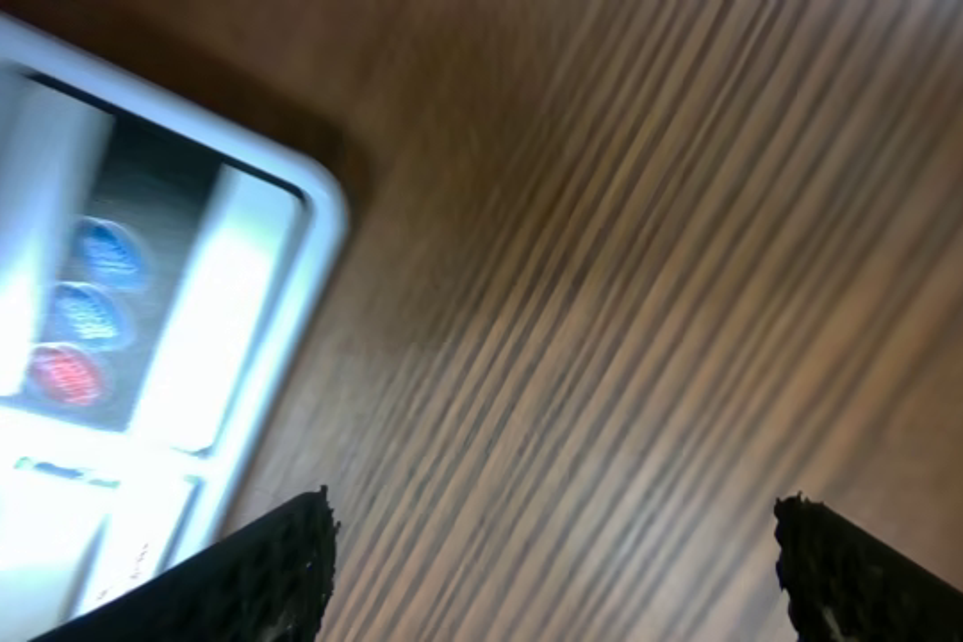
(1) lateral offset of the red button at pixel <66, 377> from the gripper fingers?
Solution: 0.108 m to the left.
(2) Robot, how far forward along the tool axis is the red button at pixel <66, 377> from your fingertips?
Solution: Approx. 0.035 m.
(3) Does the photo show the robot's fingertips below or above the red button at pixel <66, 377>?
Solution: The robot's fingertips appear below the red button at pixel <66, 377> in the photo.
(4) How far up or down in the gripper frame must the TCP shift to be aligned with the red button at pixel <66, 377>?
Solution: A correction of 0.007 m up.
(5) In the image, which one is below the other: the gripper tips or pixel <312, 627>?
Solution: In the image, pixel <312, 627> is below the gripper tips.
